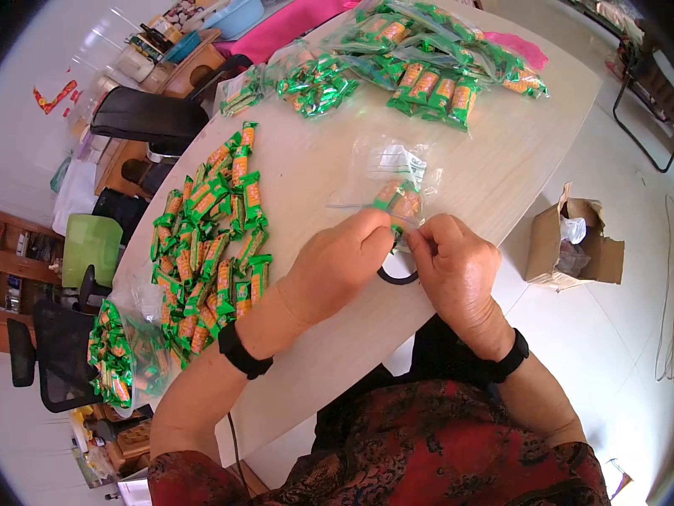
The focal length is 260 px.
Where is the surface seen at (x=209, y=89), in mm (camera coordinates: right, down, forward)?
(-613, -800, 950)

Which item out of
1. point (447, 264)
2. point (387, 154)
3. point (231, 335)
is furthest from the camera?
point (387, 154)

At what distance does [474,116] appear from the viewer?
0.280 meters

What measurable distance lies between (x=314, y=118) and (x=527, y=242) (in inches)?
35.71

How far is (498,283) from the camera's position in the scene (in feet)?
2.757

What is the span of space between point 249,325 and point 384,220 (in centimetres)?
15.5

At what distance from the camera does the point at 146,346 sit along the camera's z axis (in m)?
0.349

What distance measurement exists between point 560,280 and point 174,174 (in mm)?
1080

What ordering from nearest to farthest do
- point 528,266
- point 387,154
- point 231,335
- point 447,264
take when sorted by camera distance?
point 447,264 < point 231,335 < point 387,154 < point 528,266

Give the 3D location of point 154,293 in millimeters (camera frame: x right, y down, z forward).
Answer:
(-338, 69, 385)

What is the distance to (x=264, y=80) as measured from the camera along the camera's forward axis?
42.1 centimetres

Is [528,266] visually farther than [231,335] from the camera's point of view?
Yes

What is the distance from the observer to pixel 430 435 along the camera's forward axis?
0.215 m

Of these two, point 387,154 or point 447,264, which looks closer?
point 447,264

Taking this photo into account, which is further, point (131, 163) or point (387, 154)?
point (131, 163)

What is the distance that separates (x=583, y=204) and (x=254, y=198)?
92.4cm

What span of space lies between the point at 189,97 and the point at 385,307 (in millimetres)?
1183

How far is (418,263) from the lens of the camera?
0.791 ft

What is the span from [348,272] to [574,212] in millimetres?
796

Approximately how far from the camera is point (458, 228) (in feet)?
0.687

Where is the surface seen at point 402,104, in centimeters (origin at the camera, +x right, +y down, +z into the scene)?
(8.5, -19.8, 29.4)

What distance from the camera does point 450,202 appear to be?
0.275m

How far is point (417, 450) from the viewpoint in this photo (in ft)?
0.659
